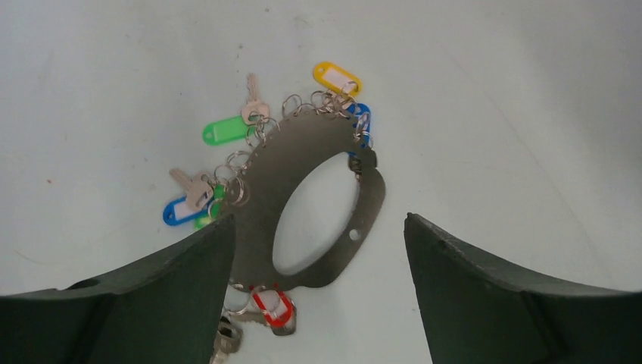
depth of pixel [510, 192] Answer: 26.5 cm
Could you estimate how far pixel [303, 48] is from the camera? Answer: 30.9 cm
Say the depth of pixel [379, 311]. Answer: 25.2 cm
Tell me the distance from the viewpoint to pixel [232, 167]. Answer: 28.3 cm
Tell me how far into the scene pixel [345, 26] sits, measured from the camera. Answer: 31.1 cm
